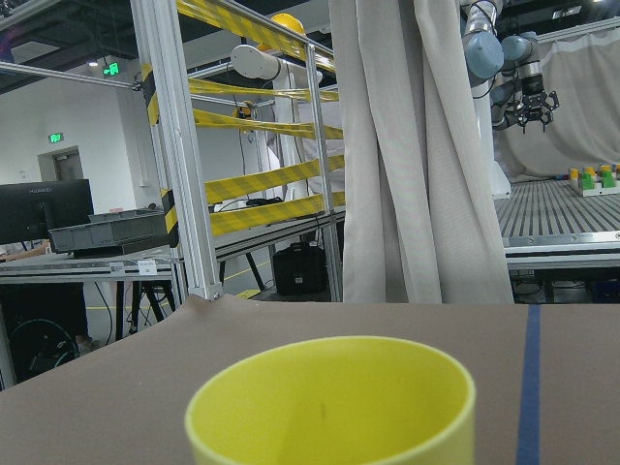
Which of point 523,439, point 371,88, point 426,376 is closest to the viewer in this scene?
point 426,376

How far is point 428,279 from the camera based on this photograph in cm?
96.5

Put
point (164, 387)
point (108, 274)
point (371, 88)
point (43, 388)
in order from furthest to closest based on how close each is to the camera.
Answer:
point (108, 274), point (371, 88), point (43, 388), point (164, 387)

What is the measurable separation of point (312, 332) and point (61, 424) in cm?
22.3

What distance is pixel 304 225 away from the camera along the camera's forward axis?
2.10 metres

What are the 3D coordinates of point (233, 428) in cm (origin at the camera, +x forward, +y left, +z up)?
(13.4, 2.3, -5.8)

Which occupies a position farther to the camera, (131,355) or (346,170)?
(346,170)

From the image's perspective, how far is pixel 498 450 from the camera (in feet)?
0.75

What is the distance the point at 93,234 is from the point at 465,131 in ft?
4.40

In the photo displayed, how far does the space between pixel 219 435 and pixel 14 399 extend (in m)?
0.34

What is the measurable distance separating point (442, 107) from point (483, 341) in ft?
2.22

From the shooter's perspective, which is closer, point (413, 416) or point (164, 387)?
point (413, 416)

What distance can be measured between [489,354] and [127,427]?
0.27m

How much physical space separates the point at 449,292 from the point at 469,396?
35.60 inches

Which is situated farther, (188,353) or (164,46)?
(164,46)

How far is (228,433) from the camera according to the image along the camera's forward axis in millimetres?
131

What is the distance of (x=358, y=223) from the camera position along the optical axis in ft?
3.40

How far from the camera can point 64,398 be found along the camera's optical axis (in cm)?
36.4

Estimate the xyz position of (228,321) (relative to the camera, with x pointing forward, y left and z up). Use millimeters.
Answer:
(517, 94, -99)

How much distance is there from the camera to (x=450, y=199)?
0.94 meters

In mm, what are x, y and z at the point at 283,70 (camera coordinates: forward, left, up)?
(2325, 140, 851)

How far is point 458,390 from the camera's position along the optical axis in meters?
0.12

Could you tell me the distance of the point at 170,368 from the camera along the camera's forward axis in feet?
1.31
